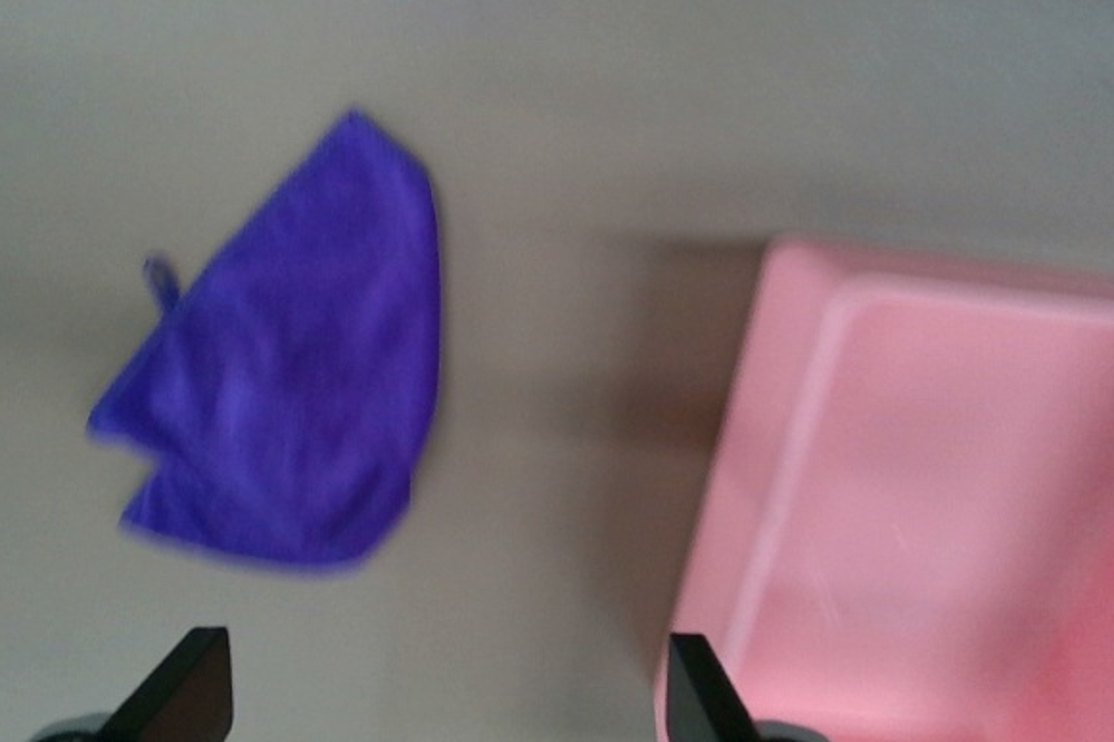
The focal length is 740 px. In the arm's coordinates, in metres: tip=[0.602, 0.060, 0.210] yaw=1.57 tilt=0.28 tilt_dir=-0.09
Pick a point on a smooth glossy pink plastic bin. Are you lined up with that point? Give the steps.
Smooth glossy pink plastic bin: at (898, 576)
Where the gripper would land: (489, 328)
Error right in the image ≈ 0.228 m
Error up in the image ≈ -0.146 m
Image right, in the arm's axes = (cos(yaw), sin(yaw)) = (cos(1.57), sin(1.57)) = (0.001, 1.000)
Image up, in the arm's axes = (-sin(yaw), cos(yaw)) = (-1.000, 0.001)
Move = error right × image right + error up × image up = 0.228 × (0.001, 1.000) + (-0.146) × (-1.000, 0.001) = (0.146, 0.228) m
New position = tip + move = (0.602, 0.060) + (0.146, 0.228) = (0.748, 0.288) m
Length of the move = √(0.146² + 0.228²) = 0.271 m
Lined up (within 0.02 m)? 0.271 ≥ 0.02, so no
